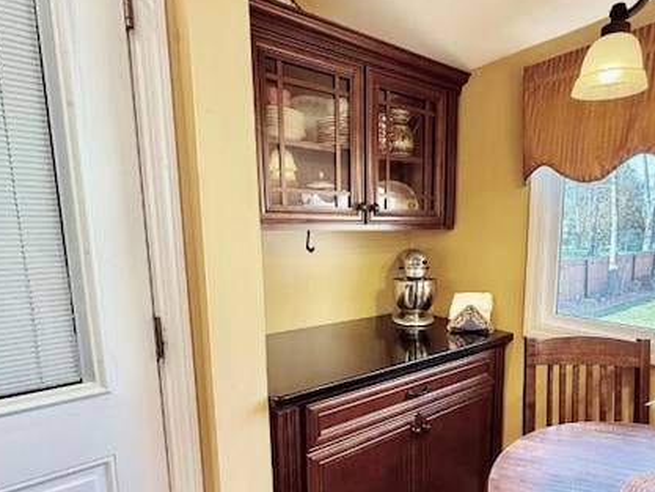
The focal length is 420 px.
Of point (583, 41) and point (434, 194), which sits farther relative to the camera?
point (434, 194)

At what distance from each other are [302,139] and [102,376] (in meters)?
1.00

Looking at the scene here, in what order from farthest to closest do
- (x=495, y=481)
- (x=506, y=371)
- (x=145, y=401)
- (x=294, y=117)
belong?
(x=506, y=371)
(x=294, y=117)
(x=145, y=401)
(x=495, y=481)

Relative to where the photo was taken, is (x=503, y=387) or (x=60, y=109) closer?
(x=60, y=109)

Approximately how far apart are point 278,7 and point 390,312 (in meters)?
1.47

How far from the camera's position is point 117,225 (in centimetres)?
109

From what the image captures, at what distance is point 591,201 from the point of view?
67.9 inches

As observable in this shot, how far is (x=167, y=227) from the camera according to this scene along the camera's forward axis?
1.13 meters

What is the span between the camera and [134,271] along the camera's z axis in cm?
110

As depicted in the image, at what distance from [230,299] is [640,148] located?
1.48 m

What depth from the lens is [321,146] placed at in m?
1.66

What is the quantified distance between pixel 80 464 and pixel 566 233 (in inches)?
75.5

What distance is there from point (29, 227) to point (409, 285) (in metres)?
1.47

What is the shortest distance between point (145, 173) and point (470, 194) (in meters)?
1.52

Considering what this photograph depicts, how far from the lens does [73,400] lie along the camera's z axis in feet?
3.43

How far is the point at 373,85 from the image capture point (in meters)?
1.76

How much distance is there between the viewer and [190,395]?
1.16m

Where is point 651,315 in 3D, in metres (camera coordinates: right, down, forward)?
(1.31, 0.28, 1.52)

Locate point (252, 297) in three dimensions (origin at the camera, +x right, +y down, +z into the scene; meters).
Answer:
(-0.19, 0.15, 1.17)

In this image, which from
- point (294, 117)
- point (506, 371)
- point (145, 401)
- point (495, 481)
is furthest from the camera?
point (506, 371)

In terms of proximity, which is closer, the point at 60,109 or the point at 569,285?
the point at 60,109

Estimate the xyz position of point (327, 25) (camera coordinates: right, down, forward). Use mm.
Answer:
(17, -749, 1569)

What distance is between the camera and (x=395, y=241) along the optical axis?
2.28 metres
